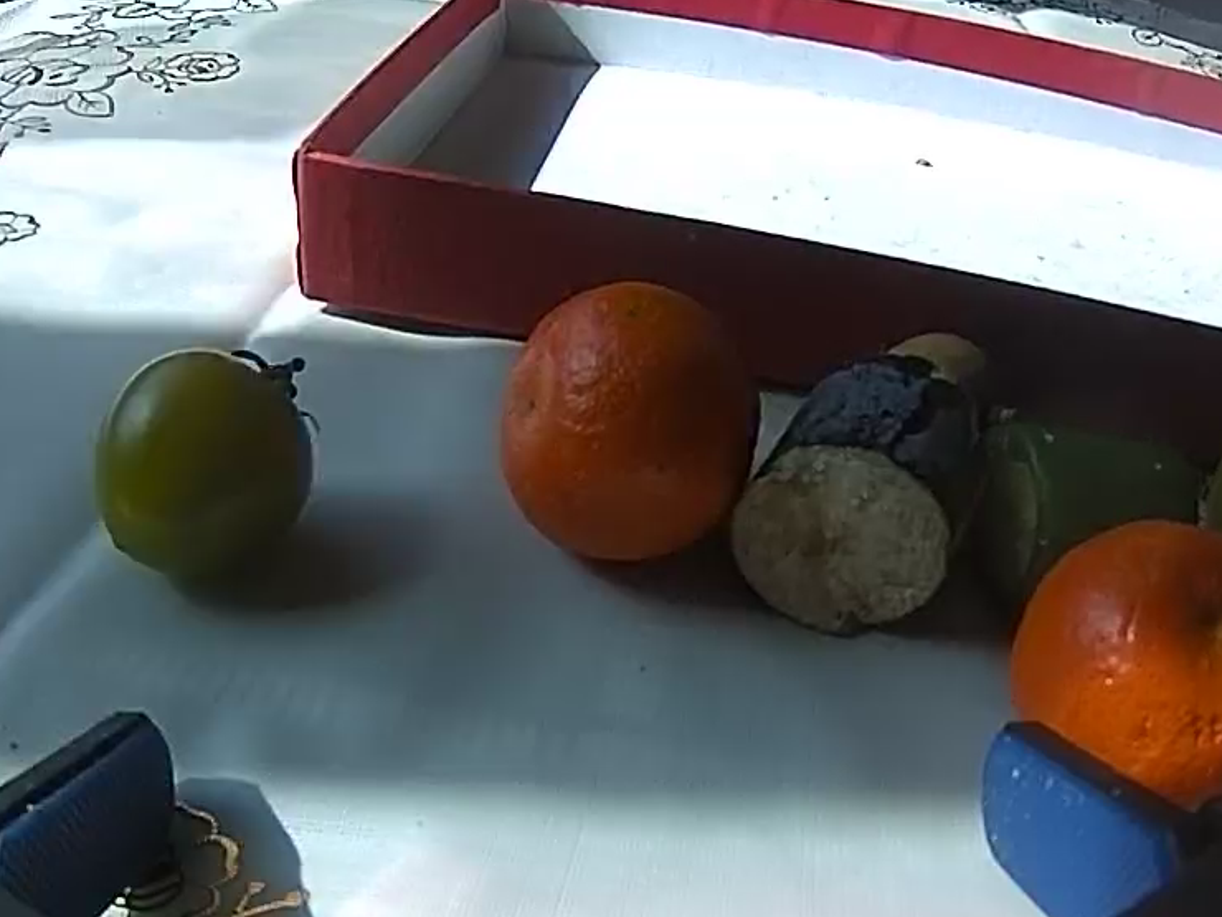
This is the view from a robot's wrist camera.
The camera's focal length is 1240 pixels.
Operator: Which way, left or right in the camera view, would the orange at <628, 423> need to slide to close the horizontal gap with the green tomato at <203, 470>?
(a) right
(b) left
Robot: (b) left
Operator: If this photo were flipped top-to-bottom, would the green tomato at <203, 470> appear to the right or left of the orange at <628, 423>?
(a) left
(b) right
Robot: (a) left
